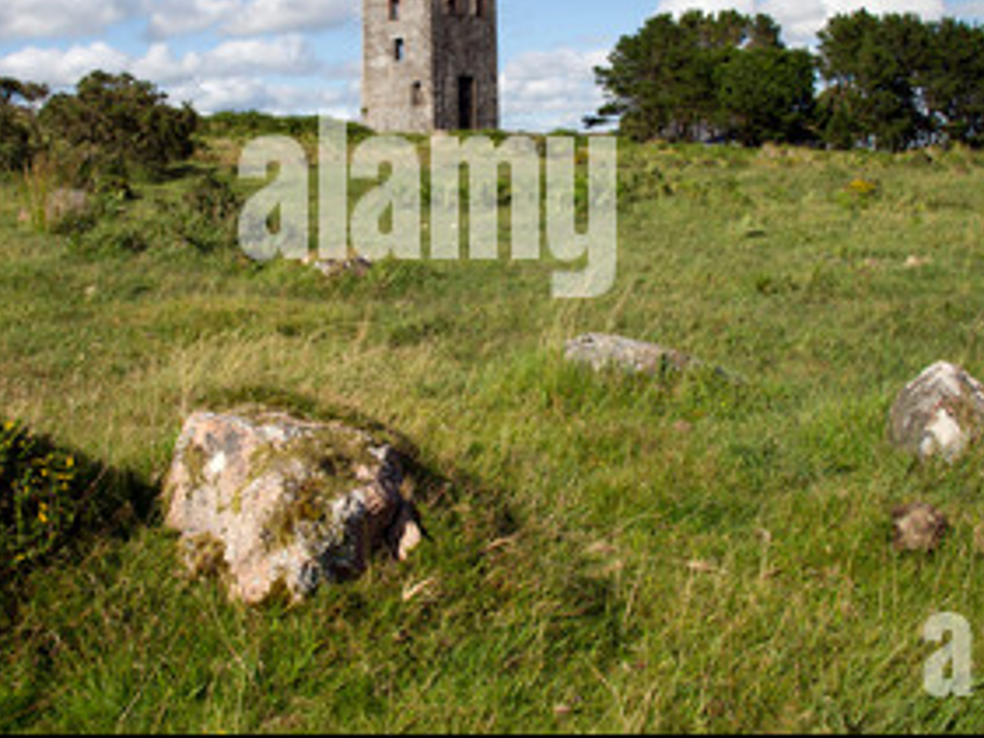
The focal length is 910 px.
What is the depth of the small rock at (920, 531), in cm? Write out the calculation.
Edges: (891, 528), (949, 528)
True size ≈ 25.0 cm
Apparent size = 949 - 891 = 58 px
Depth = focal length · true size / apparent size = 910 · 25.0 / 58 = 392.2 cm
